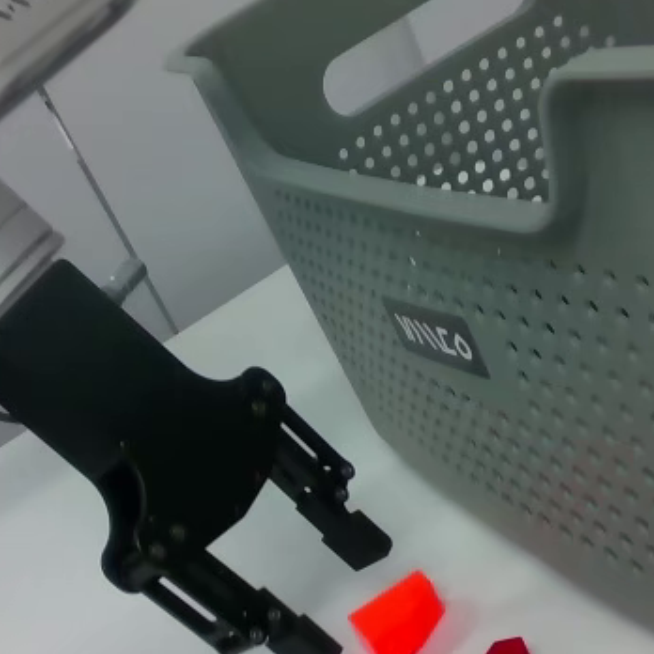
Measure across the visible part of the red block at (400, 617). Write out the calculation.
Actual size ≈ 2.3 cm
Edges: (384, 593), (421, 648)
Apparent size = √((421 - 384)² + (648 - 593)²) = 66 px
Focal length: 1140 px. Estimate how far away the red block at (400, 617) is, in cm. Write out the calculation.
Depth = focal length × actual size / apparent size = 1140 × 2.3 / 66 = 39.7 cm
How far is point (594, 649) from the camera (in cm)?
37.0
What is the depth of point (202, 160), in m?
0.816
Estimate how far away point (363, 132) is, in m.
0.518
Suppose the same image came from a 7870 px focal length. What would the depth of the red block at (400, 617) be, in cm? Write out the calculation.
Depth = focal length × actual size / apparent size = 7870 × 2.3 / 66 = 274.3 cm
